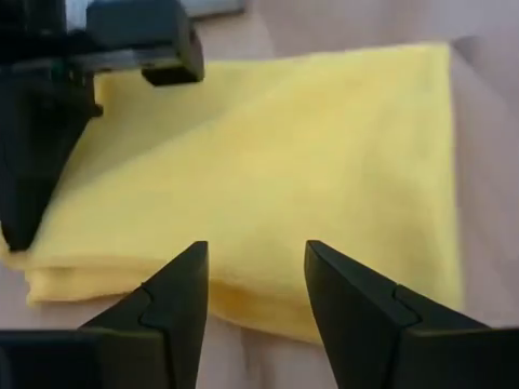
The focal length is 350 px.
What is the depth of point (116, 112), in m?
0.188
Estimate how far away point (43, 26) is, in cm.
15.2
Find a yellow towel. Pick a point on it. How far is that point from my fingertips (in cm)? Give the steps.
Where the fingertips would meet: pixel (259, 258), depth ~ 11.0 cm
Yellow towel: pixel (290, 152), depth ~ 16.1 cm
Ahead = object depth - fingertip depth = 16.1 - 11.0 = 5.1 cm
Right of the fingertips ~ 1.9 cm
Down from the fingertips ~ -4.0 cm
Total distance = sqrt(ahead**2 + right**2 + down**2) = sqrt(5.1**2 + 1.9**2 + (-4.0)**2) = 6.8 cm
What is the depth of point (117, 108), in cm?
18.8
